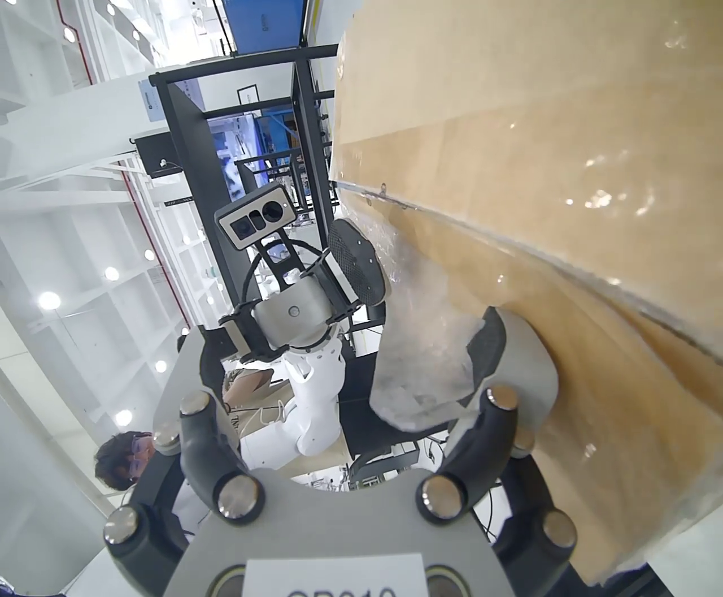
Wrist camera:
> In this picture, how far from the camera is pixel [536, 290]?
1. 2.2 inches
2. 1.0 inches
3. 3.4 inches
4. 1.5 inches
3.
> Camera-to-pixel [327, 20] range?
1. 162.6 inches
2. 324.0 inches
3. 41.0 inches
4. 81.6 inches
4.
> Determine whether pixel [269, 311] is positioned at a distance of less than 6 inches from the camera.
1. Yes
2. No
2.
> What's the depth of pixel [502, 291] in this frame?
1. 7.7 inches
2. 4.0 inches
2.
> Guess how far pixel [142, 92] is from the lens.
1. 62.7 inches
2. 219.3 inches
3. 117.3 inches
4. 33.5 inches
3.
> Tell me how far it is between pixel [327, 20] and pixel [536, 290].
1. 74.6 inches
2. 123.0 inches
2.
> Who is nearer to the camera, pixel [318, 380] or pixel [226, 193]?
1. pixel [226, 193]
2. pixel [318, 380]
2.
